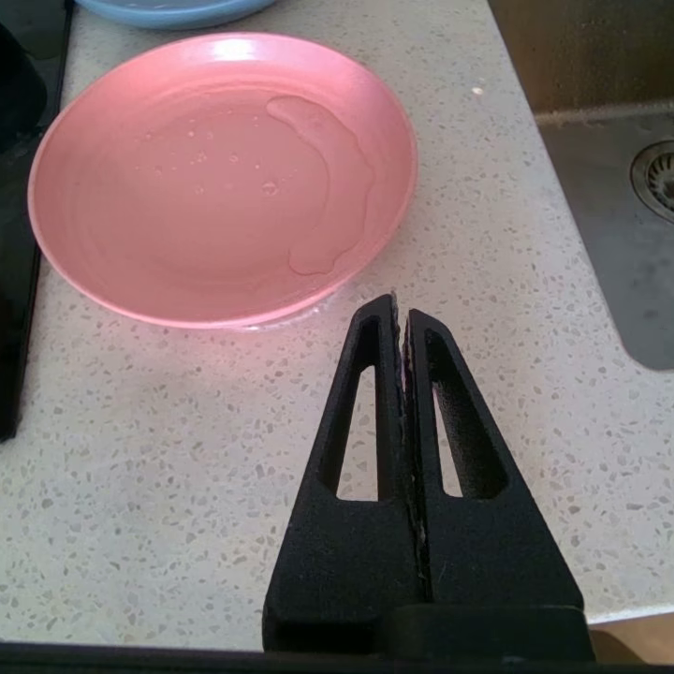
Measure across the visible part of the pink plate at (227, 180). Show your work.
Physical size ≈ 20.2 cm
Edges: (30, 180), (415, 180)
Apparent size = 415 − 30 = 385 px
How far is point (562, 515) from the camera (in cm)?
25.6
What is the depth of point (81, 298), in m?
0.32
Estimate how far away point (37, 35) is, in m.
0.42
